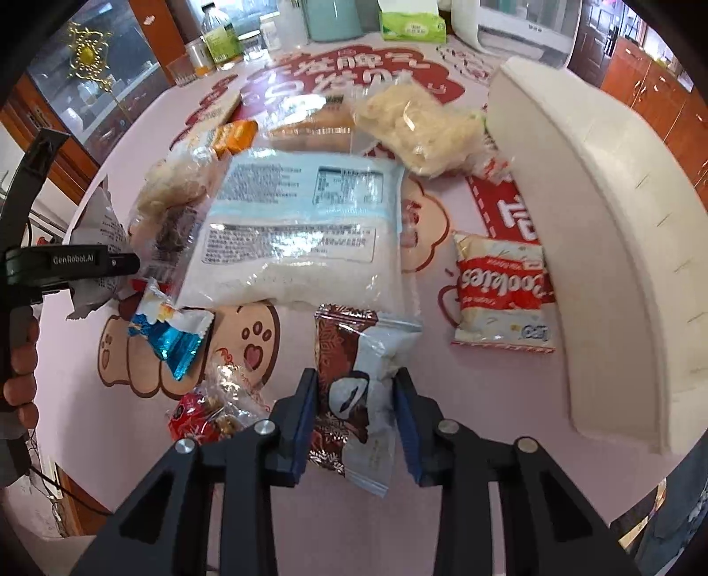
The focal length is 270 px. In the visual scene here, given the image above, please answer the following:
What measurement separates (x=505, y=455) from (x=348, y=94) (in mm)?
251

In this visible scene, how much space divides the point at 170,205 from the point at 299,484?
24.4 cm

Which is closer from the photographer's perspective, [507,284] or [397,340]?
[397,340]

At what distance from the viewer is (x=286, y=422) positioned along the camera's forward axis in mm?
79

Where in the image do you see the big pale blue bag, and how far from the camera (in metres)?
(302,234), 0.148 metres

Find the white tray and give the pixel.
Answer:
(589,230)

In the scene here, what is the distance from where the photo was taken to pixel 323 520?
0.390ft

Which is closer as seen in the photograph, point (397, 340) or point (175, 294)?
point (397, 340)

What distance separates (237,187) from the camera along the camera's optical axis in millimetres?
156

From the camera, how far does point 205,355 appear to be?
0.523ft

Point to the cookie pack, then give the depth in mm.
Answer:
[505, 287], 139 mm

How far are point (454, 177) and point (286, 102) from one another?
0.547ft

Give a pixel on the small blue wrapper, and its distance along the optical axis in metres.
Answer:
(178,340), 0.148 metres

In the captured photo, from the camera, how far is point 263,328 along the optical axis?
0.531ft

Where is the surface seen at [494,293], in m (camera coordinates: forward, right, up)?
(0.139, 0.079, 0.006)

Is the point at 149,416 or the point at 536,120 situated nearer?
the point at 536,120

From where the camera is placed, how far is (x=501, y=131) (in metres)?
0.176

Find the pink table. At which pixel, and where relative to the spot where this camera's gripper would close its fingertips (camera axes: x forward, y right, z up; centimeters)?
(487, 399), offset (0.4, 7.4, -1.7)

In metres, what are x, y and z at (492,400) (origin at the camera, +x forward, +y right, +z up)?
(0.133, 0.078, -0.054)

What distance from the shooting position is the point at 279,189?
159mm

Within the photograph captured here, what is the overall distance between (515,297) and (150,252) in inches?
11.59

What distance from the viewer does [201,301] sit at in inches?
5.85

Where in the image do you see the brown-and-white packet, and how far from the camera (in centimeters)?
[355, 389], 10.4 centimeters
